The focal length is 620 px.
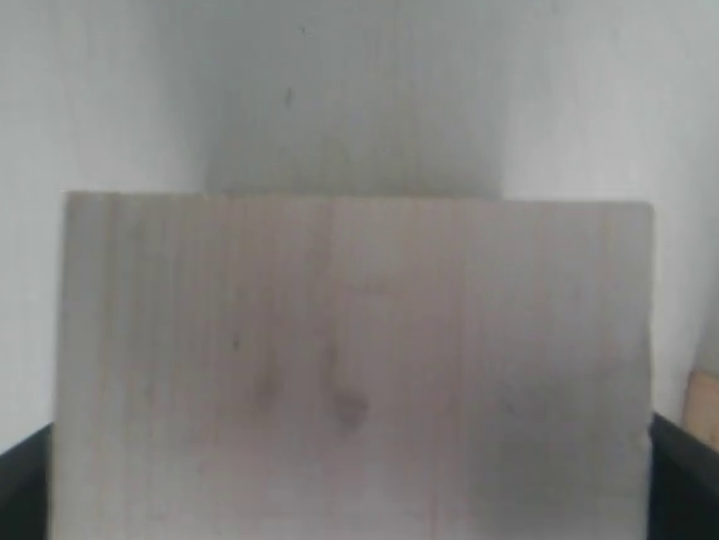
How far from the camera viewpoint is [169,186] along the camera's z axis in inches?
6.45

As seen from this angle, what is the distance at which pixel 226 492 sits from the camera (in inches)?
3.62

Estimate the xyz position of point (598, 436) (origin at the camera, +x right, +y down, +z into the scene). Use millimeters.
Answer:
(36, 25, 94)

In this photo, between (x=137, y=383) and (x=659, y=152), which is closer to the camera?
(x=137, y=383)

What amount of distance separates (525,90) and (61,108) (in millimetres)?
120

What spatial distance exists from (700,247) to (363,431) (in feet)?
0.39

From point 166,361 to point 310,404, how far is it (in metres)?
0.02

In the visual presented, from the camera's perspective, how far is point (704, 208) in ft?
0.53

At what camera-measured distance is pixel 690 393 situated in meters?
0.17

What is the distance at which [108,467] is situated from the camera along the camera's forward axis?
9.2 centimetres

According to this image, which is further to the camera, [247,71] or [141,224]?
[247,71]

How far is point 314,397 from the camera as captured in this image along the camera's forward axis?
0.302ft

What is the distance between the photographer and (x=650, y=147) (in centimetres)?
16.1

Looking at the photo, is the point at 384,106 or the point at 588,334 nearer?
the point at 588,334

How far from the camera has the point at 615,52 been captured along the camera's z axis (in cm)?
15.8

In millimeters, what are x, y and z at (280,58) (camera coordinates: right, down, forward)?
(-21, -55, 160)

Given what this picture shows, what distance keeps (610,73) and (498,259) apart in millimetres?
94

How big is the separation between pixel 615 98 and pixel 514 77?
2.6 centimetres

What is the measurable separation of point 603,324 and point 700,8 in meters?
0.11

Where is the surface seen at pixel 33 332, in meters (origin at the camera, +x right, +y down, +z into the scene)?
(-0.087, 0.017, 0.168)

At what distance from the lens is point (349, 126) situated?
0.531ft
